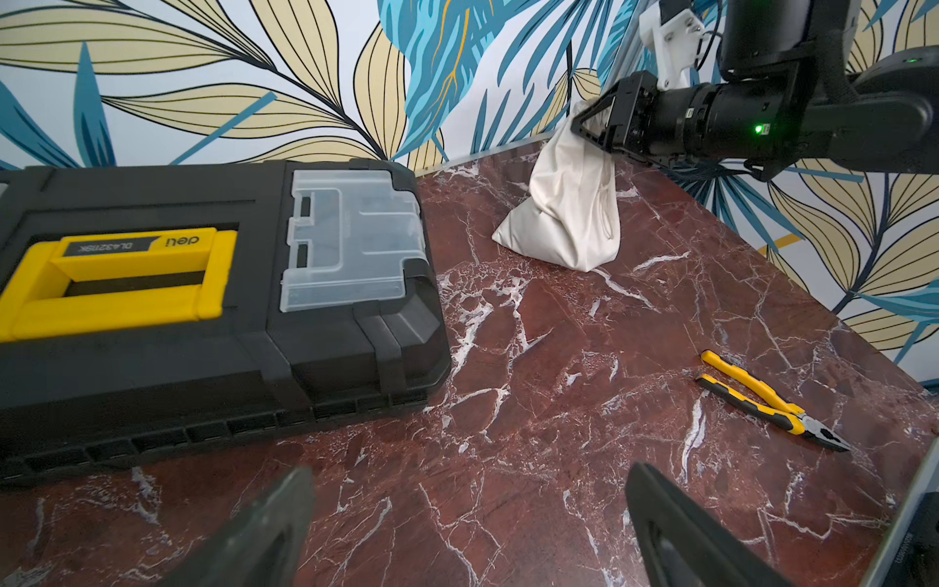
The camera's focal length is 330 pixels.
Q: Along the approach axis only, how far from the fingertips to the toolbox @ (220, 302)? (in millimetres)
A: Approx. 123 millimetres
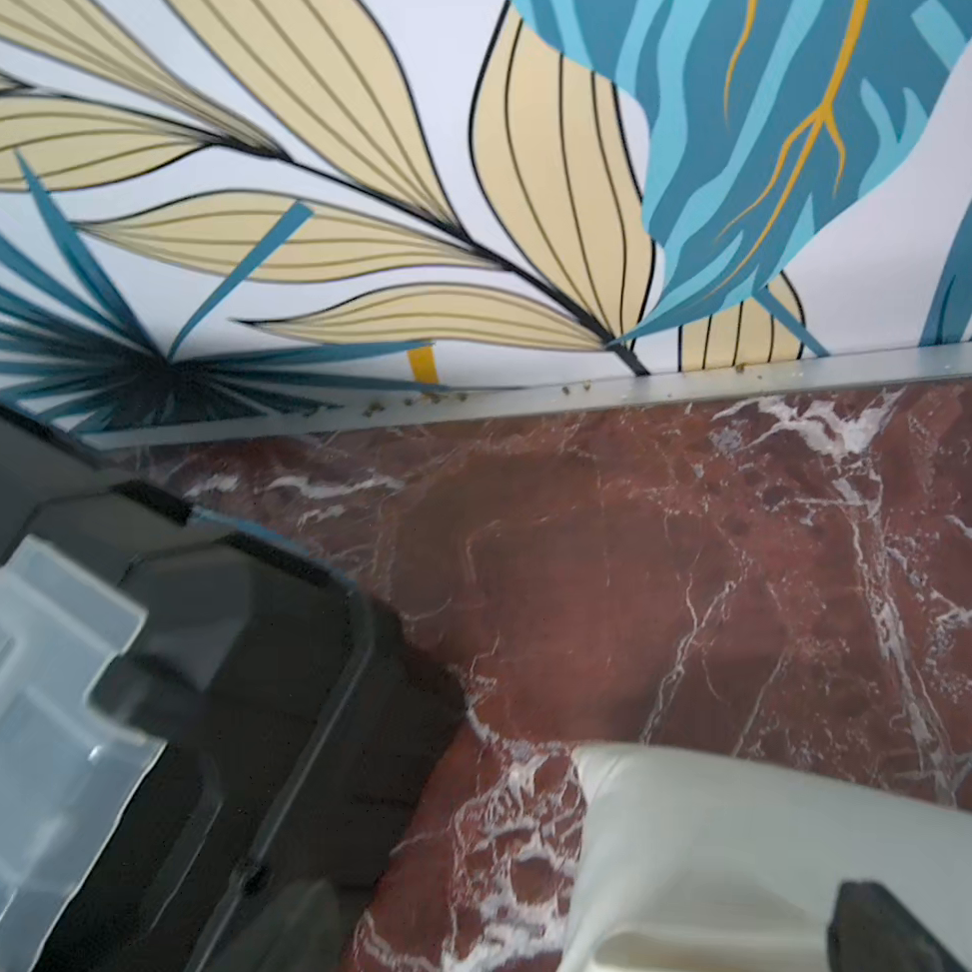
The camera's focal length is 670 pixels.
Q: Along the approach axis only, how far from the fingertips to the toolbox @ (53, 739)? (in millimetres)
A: Approx. 97 millimetres
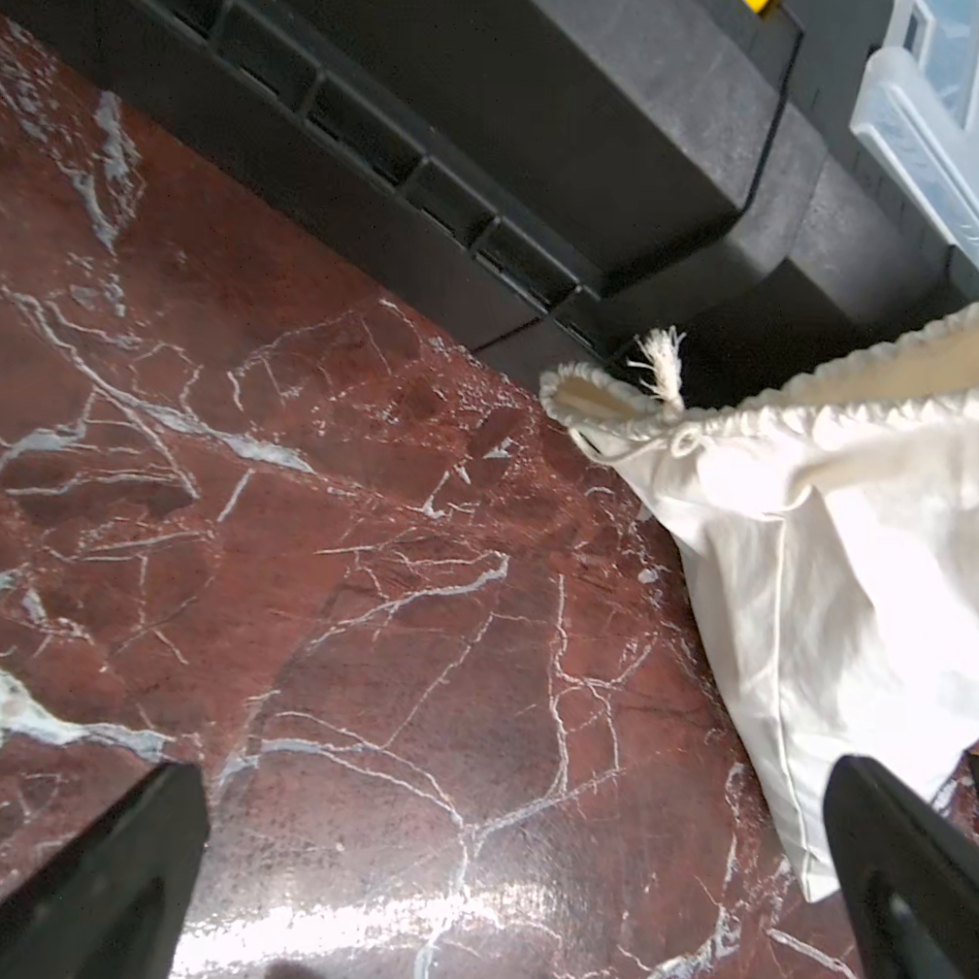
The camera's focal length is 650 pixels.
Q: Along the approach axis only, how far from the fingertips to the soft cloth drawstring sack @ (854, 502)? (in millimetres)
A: Approx. 104 millimetres
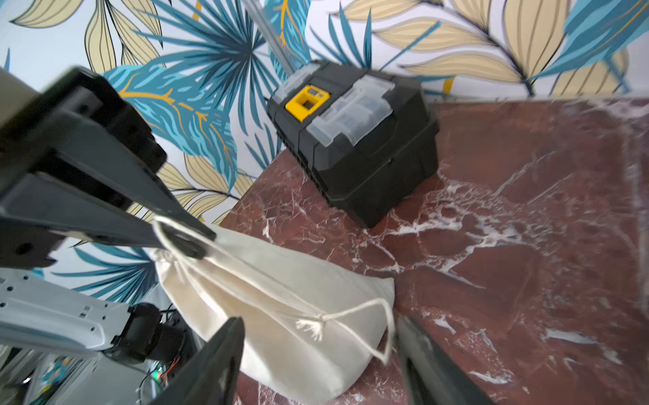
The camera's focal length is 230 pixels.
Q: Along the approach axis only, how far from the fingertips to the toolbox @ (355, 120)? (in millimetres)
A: Approx. 273 millimetres
